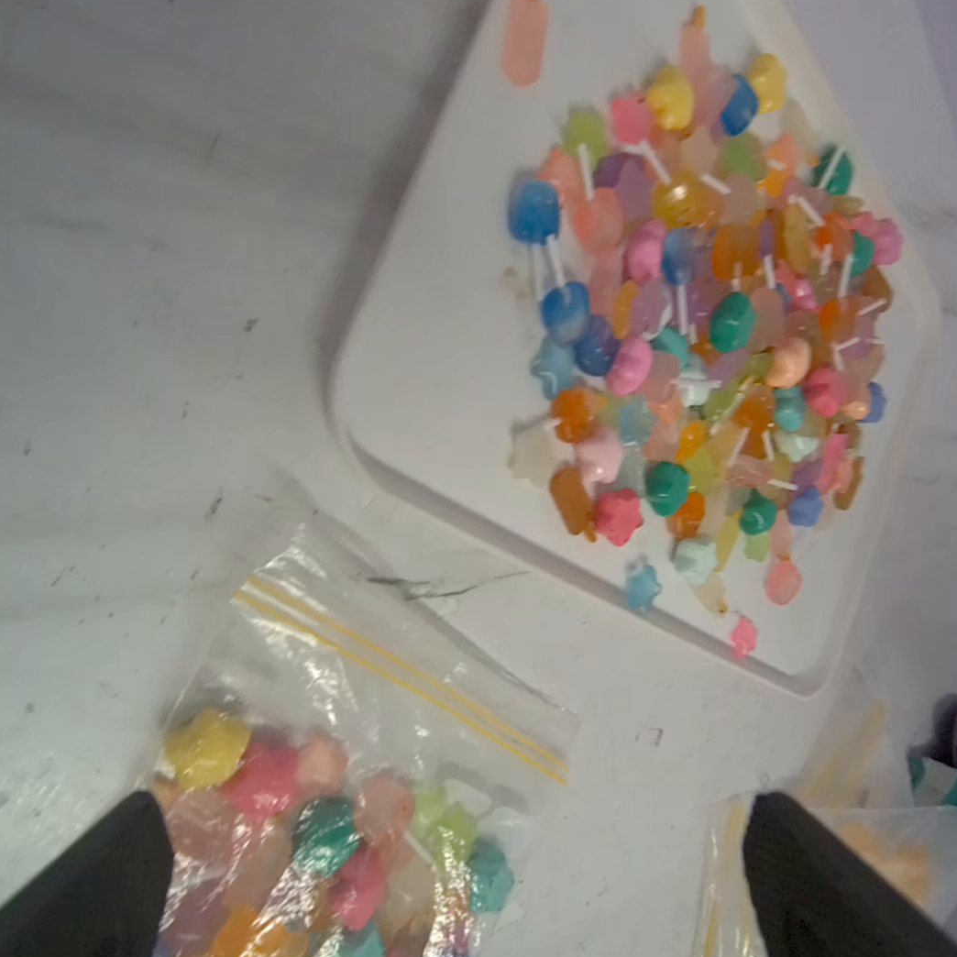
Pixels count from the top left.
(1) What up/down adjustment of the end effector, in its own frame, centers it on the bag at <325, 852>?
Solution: 11.3 cm down
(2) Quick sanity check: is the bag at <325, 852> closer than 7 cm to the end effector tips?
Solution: no
